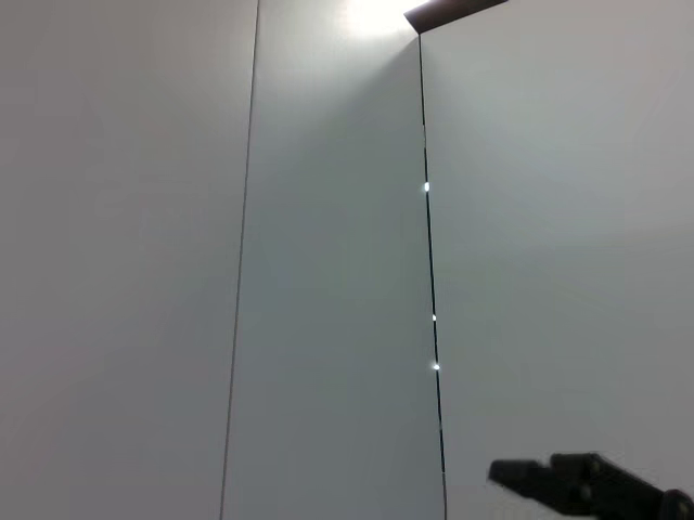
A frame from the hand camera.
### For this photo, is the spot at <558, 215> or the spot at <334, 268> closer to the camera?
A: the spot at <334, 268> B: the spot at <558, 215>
A

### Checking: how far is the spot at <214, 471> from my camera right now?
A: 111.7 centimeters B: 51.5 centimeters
B

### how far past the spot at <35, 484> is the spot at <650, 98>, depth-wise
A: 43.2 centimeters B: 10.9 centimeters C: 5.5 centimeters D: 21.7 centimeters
A

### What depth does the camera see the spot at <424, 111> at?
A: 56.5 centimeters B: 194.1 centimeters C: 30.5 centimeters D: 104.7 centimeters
D

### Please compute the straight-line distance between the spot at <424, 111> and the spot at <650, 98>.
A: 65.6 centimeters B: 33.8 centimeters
B

